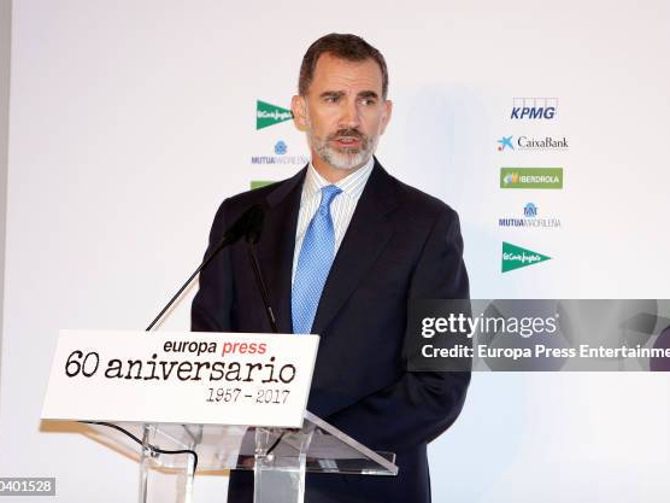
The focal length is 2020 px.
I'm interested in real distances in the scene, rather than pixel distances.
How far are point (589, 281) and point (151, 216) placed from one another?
1.82 m

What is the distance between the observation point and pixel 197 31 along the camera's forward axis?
8.28 m

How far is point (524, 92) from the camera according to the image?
785 centimetres

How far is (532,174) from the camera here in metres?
7.79

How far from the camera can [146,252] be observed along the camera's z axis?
818 centimetres

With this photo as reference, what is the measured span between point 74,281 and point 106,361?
3.60 metres

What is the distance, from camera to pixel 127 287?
817 centimetres

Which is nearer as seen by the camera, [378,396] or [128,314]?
[378,396]

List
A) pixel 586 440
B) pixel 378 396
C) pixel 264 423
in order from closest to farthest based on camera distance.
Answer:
pixel 264 423 < pixel 378 396 < pixel 586 440

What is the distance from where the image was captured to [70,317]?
8222mm

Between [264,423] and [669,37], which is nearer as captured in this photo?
[264,423]

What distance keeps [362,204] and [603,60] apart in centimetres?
123

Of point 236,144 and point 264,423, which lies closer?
point 264,423

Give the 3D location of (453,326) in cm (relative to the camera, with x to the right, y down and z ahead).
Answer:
(44, 28, 744)

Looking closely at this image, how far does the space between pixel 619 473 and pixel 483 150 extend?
53.5 inches

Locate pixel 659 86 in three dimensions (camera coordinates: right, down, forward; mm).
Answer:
(1249, -635, 7750)

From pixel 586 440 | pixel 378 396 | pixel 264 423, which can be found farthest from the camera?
pixel 586 440

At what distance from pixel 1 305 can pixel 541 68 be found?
244 cm

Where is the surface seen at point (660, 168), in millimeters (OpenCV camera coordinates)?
(1244, -317, 7688)

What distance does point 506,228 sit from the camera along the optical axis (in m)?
7.77

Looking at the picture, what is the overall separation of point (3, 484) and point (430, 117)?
228 cm

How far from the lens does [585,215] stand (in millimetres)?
7732

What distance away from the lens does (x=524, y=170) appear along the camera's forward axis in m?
7.80
